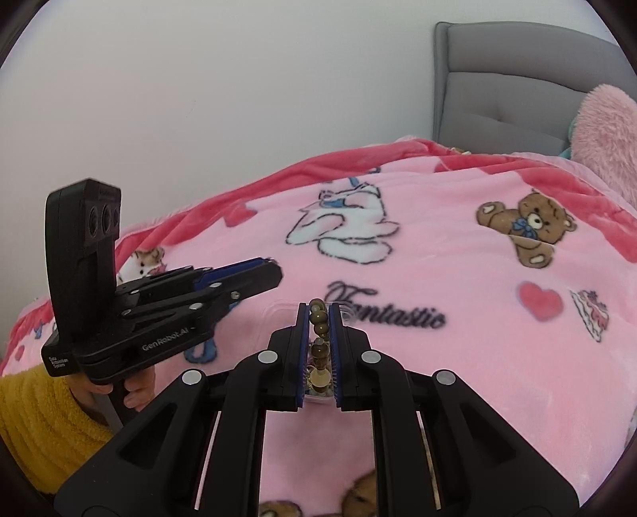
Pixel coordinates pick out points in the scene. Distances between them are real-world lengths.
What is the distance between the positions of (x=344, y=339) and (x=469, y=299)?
0.824 ft

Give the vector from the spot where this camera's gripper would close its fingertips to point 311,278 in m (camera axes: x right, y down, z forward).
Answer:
(-0.008, 0.001, 0.216)

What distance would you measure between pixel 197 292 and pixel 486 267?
35.6 centimetres

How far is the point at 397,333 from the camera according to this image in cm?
26.0

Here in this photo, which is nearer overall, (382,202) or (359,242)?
(359,242)

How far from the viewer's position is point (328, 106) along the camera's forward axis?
72.2cm

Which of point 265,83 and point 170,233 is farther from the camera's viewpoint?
point 265,83

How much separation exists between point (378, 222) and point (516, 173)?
345 mm

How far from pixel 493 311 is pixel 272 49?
83.9 cm

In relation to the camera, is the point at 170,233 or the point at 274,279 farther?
the point at 170,233

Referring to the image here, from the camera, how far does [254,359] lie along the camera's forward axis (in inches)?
3.05

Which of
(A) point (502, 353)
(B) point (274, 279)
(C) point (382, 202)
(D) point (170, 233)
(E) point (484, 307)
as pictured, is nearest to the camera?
(B) point (274, 279)

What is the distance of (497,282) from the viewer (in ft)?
0.882

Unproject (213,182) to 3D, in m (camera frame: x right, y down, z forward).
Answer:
(-0.325, -0.217, 0.703)

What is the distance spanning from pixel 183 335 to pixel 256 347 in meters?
0.193

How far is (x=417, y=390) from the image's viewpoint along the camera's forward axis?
66 millimetres

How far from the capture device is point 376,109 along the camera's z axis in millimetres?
790

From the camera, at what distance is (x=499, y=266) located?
28.8cm

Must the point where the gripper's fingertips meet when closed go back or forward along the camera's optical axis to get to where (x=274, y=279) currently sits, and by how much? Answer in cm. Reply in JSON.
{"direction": "forward", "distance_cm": 3.8}

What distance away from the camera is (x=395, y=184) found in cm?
51.4

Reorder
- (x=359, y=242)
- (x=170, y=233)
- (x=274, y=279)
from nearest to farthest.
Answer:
(x=274, y=279), (x=359, y=242), (x=170, y=233)

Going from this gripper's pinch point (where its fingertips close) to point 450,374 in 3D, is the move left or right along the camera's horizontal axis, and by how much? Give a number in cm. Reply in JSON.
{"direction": "right", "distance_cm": 4.3}

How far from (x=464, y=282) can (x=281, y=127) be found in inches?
26.71

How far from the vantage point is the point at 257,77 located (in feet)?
1.929

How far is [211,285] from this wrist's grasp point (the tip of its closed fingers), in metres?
0.068

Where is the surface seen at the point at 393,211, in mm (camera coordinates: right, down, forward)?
(140, -74, 432)

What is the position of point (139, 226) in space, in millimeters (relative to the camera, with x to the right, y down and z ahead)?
(-473, -67, 526)
